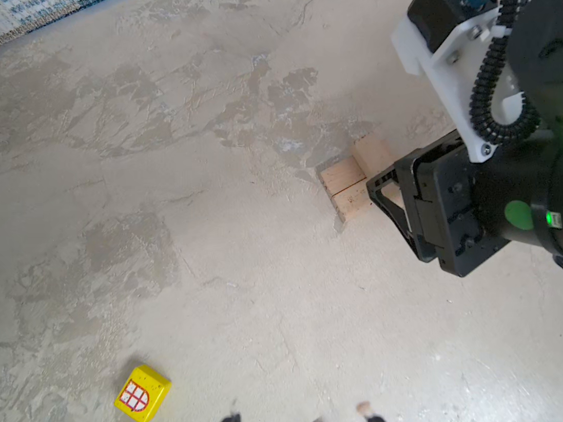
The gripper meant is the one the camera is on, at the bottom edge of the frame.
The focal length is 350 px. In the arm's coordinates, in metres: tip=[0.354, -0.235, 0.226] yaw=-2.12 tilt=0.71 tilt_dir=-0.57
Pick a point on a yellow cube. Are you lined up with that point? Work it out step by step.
Yellow cube: at (147, 387)
Spot straight below the gripper: (295, 331)
Gap right in the image: about -0.115 m
Gap up in the image: about -0.036 m
Image right, in the arm's axes = (cos(yaw), sin(yaw)) = (cos(-2.12), sin(-2.12)) = (-0.522, -0.853)
Image up, in the arm's axes = (-sin(yaw), cos(yaw)) = (0.853, -0.522)
Move = gap right * image right + gap up * image up = -0.115 * (-0.522, -0.853) + (-0.036) * (0.853, -0.522) = (0.029, 0.117) m
New position = tip + move = (0.354, -0.235) + (0.029, 0.117) = (0.383, -0.118) m
Length of the move = sqrt(0.029^2 + 0.117^2) = 0.121 m
Lined up (within 0.02 m)? 0.121 >= 0.02, so no
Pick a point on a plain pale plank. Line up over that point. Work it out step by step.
Plain pale plank: at (345, 174)
Spot straight below the gripper: (295, 331)
Gap right in the image: about 0.047 m
Gap up in the image: about 0.134 m
Image right, in the arm's axes = (cos(yaw), sin(yaw)) = (cos(-2.12), sin(-2.12)) = (-0.522, -0.853)
Image up, in the arm's axes = (-sin(yaw), cos(yaw)) = (0.853, -0.522)
Move = gap right * image right + gap up * image up = 0.047 * (-0.522, -0.853) + 0.134 * (0.853, -0.522) = (0.090, -0.110) m
New position = tip + move = (0.354, -0.235) + (0.090, -0.110) = (0.444, -0.345) m
Length of the move = sqrt(0.090^2 + (-0.110)^2) = 0.142 m
Lined up to begin with (within 0.02 m)? 0.142 >= 0.02, so no
